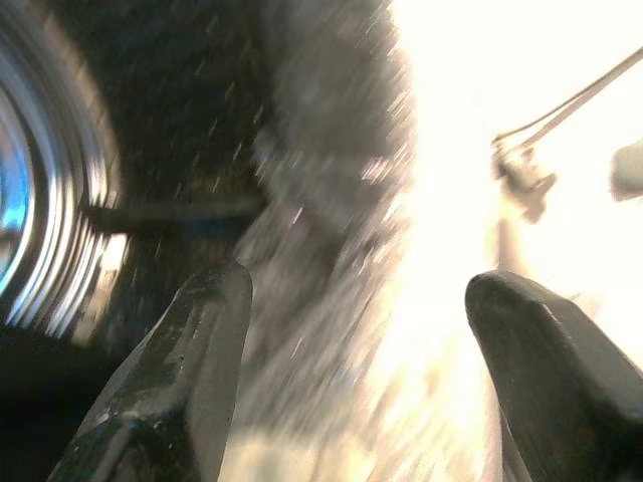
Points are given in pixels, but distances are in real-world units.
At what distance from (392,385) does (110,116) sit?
526 mm

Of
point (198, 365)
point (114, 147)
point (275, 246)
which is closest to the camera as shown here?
point (198, 365)

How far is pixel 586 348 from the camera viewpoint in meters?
0.065

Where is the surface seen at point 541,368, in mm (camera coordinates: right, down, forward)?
(37, 22, 71)

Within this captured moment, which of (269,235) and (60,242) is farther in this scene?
(60,242)

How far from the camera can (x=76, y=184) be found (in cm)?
54.9

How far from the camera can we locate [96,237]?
539 mm

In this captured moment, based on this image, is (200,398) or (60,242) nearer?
(200,398)

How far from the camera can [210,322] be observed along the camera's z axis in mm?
69

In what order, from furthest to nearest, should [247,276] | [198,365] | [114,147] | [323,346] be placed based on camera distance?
[114,147], [323,346], [247,276], [198,365]

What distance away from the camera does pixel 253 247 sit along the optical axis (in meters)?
0.272

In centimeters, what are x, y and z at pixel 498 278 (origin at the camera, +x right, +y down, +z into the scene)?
(3.8, 0.8, 9.0)

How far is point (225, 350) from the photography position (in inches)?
2.97

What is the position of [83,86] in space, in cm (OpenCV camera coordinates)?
(-30.0, -19.0, 50.6)

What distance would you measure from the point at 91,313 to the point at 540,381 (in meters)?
0.563

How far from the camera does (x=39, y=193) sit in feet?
1.784

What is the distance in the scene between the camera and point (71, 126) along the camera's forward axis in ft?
1.732

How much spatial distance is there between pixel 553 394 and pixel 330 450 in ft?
0.228

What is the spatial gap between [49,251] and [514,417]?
2.020 feet

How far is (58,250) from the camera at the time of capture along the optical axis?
21.42 inches

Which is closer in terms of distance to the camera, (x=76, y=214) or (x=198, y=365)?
(x=198, y=365)

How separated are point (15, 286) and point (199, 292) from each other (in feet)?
1.945

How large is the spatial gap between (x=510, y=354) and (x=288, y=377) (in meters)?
0.074
